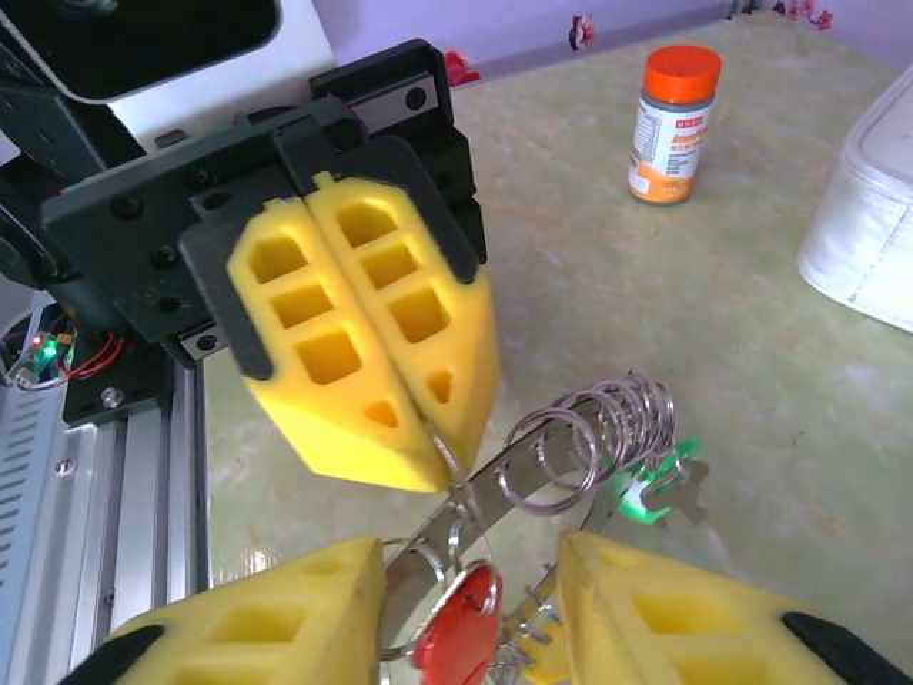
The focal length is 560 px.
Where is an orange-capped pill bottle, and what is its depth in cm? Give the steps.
Position in the image: (682, 72)
Endpoints: (637, 115), (705, 132)
Size in the image = √((705 − 637)² + (132 − 115)²) = 70 px
Actual size ≈ 5.1 cm
Depth = focal length × actual size ÷ size in the image = 560 × 5.1 ÷ 70 = 40.8 cm
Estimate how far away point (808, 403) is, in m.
0.329
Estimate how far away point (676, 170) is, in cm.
42.8
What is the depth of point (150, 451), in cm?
35.7
